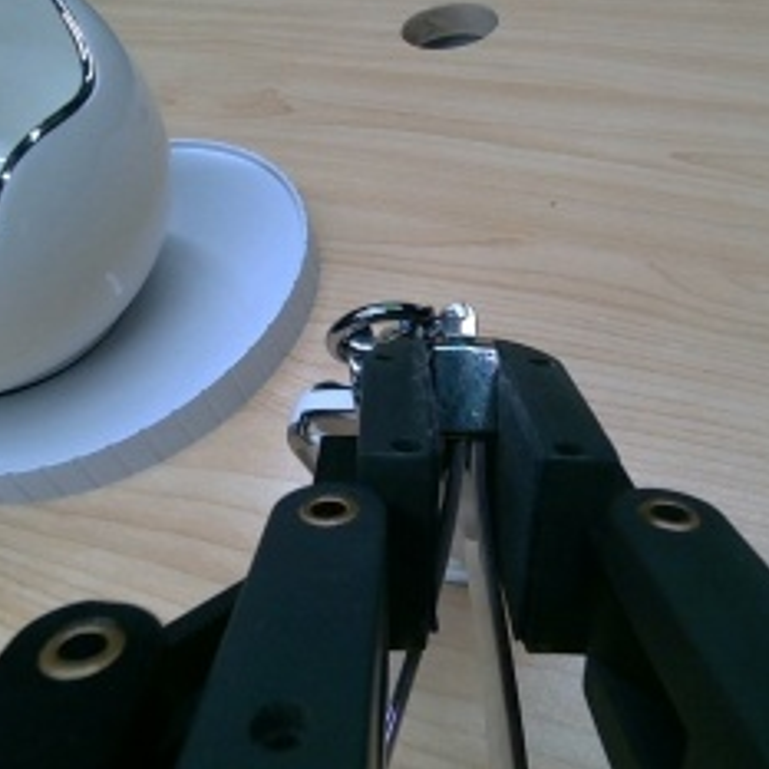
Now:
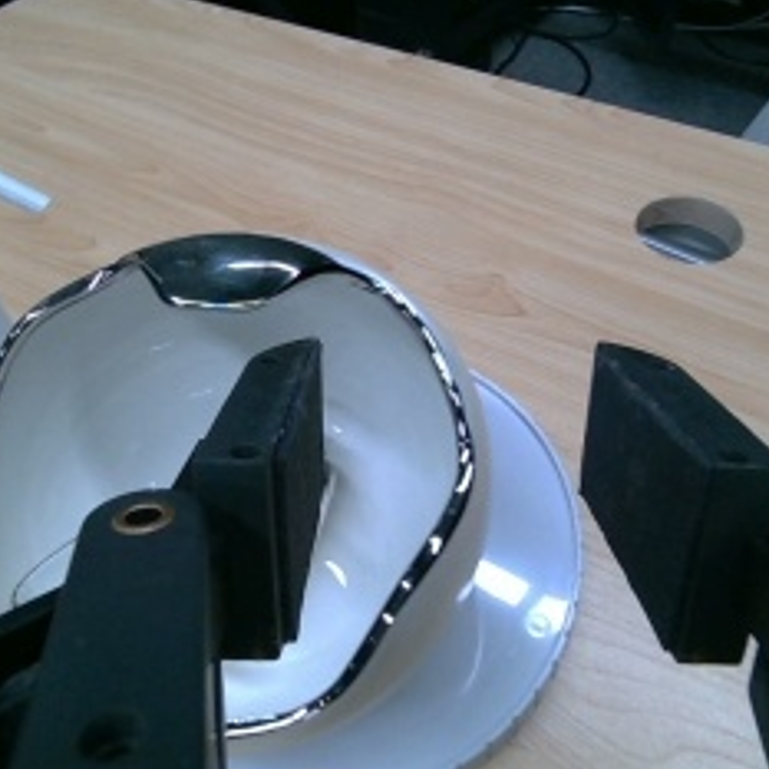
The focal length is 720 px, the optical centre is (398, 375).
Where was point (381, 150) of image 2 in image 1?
[174, 22]
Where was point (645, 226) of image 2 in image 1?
[418, 40]
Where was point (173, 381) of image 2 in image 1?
out of view
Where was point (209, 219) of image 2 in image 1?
hidden
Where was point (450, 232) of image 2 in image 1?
[231, 67]
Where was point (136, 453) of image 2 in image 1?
out of view
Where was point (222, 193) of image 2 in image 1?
hidden
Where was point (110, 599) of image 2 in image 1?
on the gripper
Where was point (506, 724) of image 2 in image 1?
[224, 376]
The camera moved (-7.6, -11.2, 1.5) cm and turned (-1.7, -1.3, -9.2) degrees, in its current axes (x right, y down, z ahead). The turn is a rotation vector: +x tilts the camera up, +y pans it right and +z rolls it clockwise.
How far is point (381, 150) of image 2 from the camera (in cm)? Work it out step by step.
In image 1: (174, 22)
Lens distortion: small
Corrected for the turn = (174, 22) rotated by (1.7, 1.3, 9.2) degrees = (250, -33)
Disparity in y = -33 - 150 = -183 px
Pixels from centre = -33 - 375 = -408 px
Depth = (focal length × move down - pixels from centre × move ahead) / disparity = (720 × (-11.2) - (-408) × 1.5) / (-183) = (-8064 - (-612)) / (-183) = -7452 / (-183) = 40.7 cm
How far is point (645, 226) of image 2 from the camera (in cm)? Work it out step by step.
In image 1: (418, 40)
Lens distortion: small
Corrected for the turn = (418, 40) rotated by (1.7, 1.3, 9.2) degrees = (491, 22)
Disparity in y = 22 - 226 = -204 px
Pixels from centre = 22 - 375 = -353 px
Depth = (focal length × move down - pixels from centre × move ahead) / disparity = (720 × (-11.2) - (-353) × 1.5) / (-204) = (-8064 - (-529.5)) / (-204) = -7534.5 / (-204) = 36.9 cm
